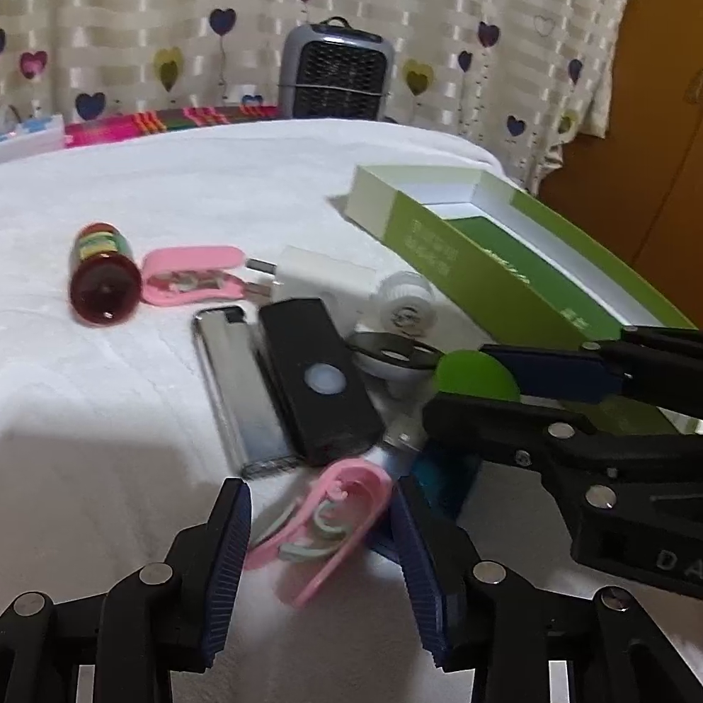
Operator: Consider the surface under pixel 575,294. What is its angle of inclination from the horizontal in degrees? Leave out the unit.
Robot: 2
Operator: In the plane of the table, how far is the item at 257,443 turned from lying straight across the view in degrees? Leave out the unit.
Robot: 66
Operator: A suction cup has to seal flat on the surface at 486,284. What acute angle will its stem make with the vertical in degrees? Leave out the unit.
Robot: 89
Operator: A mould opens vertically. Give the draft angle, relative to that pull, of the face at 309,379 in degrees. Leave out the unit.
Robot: 85
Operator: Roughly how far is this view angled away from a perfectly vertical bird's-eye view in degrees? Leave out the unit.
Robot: 47
